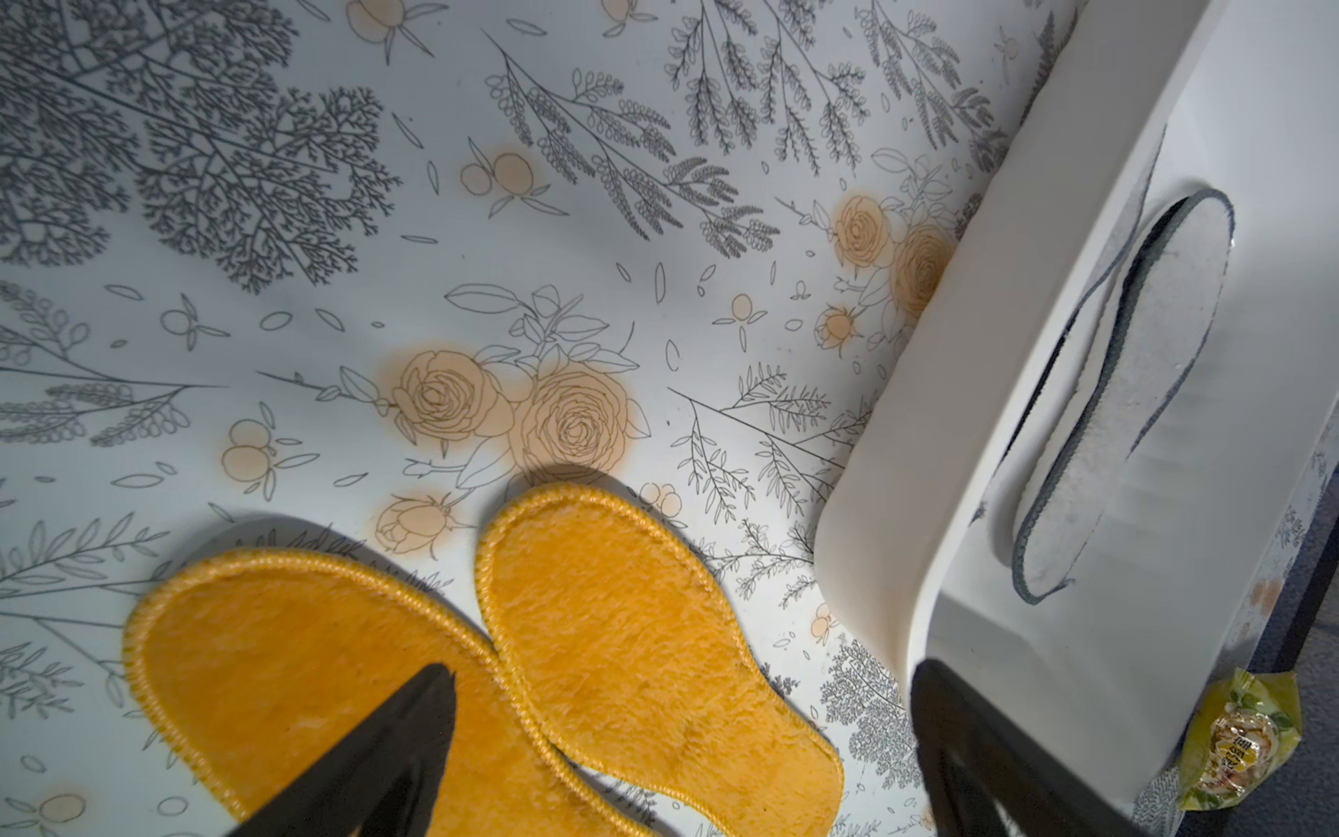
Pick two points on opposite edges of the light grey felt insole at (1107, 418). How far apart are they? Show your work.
Real span: about 26.1 cm
Edge pixels: (1020, 594), (1220, 193)
Span in pixels = sqrt((1220 - 1020)^2 + (594 - 193)^2) = 448 px
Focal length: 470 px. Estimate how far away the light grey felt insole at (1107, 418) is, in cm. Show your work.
Distance = focal length * real span / span in pixels = 470 * 26.1 / 448 = 27.4 cm
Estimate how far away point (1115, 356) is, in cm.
25.8
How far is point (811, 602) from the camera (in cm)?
22.5
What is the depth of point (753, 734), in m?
0.21
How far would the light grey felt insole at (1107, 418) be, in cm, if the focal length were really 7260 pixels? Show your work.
Distance = focal length * real span / span in pixels = 7260 * 26.1 / 448 = 423.0 cm
